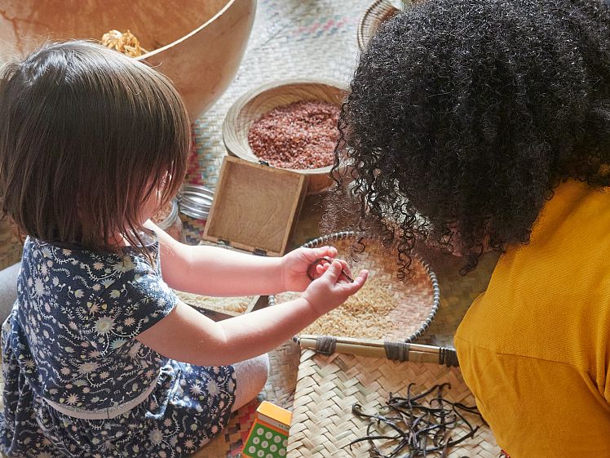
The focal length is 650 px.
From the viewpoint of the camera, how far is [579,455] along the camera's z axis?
82 cm

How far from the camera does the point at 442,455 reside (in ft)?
3.50

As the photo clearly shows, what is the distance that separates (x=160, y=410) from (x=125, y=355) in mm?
156

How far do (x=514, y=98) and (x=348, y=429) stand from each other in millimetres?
658

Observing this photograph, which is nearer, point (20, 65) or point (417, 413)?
point (20, 65)

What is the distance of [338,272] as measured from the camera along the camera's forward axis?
1.14m

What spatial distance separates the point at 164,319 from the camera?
99cm

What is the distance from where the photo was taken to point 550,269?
2.46 feet

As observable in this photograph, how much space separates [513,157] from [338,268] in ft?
1.56

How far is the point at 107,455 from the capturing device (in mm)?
1148

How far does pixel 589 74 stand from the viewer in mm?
758

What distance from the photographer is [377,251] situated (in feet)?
4.96

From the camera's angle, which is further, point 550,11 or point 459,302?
point 459,302

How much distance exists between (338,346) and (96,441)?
46 centimetres

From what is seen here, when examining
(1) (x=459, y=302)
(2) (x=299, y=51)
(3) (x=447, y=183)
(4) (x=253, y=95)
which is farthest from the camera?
(2) (x=299, y=51)

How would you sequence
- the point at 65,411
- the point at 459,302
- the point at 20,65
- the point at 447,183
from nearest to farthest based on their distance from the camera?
the point at 447,183, the point at 20,65, the point at 65,411, the point at 459,302

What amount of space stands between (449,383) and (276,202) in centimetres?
64

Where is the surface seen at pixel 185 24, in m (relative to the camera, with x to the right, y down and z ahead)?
(-0.36, -0.61, 1.94)

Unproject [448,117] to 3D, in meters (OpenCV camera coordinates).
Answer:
(0.16, -0.12, 0.72)

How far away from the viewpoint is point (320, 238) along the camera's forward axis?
59.0 inches

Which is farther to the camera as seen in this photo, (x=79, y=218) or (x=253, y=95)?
(x=253, y=95)

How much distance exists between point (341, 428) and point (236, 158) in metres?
0.73

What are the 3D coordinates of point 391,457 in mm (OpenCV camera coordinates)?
(144, 379, 1081)
